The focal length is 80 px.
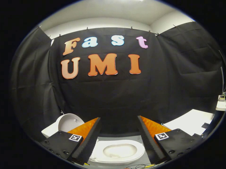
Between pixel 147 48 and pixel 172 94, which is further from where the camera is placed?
pixel 147 48

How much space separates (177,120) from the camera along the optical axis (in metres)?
0.362

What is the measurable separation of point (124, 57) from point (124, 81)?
39.5 centimetres

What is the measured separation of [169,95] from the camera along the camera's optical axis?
0.998 meters

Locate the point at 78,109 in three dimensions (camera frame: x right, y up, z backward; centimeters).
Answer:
(-52.9, -41.4, -101.2)

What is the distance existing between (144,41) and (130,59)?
21.83 inches

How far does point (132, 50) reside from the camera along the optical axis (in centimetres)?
104.8

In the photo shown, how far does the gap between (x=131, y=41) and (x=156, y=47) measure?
0.487m

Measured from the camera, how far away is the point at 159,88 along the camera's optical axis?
1.028 meters

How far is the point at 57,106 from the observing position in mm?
880

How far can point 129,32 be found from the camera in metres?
1.068

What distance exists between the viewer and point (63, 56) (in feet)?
3.174

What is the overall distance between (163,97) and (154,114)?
0.340 meters

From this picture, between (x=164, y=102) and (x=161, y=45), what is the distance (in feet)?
3.940

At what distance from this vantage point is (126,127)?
1021mm

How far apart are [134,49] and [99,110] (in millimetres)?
1162

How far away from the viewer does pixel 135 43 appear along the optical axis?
3.480 feet

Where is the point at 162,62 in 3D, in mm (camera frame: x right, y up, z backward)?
(810, 434, -1042)

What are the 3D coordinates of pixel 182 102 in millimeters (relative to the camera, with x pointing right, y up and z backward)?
(1058, -305, -787)
